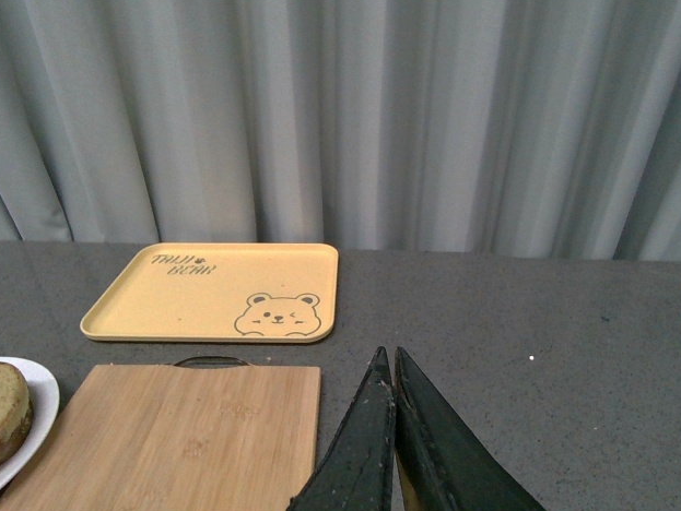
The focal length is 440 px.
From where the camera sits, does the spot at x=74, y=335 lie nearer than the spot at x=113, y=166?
Yes

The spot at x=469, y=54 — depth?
56.9 cm

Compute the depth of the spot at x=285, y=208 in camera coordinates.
69.7 cm

